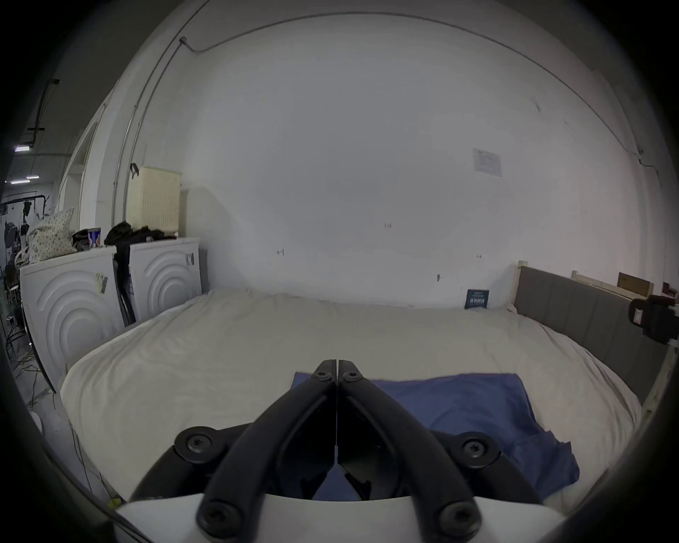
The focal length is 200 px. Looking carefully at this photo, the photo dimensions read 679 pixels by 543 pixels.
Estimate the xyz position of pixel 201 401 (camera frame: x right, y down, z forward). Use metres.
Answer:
(-0.326, 0.304, 0.336)

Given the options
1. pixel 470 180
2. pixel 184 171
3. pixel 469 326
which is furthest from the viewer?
pixel 184 171

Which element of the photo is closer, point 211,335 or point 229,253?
point 211,335

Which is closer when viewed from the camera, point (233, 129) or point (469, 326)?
point (469, 326)

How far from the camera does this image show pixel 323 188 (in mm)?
1133

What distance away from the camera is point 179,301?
1007 mm

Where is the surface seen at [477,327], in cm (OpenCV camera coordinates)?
(66.6, 26.4, 80.5)

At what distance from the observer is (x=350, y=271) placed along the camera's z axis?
1196 millimetres

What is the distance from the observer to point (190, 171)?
1221 millimetres

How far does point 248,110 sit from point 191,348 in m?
1.583

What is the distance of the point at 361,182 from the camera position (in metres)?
1.100

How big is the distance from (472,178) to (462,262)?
1.785ft

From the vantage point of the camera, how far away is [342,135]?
1.058m

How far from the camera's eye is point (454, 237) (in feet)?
3.555

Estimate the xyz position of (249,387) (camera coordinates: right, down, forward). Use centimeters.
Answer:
(-22.9, 29.1, 42.1)

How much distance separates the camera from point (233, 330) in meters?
0.694

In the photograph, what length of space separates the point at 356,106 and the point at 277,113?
54.6 centimetres

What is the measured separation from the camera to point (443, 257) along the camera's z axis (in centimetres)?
111.3

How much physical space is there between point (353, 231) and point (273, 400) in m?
0.962

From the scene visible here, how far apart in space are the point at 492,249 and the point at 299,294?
1.291 metres

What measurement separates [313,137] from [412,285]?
1112 mm

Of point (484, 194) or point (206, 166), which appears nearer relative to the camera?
point (484, 194)

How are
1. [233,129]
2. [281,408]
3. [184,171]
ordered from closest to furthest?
[281,408] < [233,129] < [184,171]
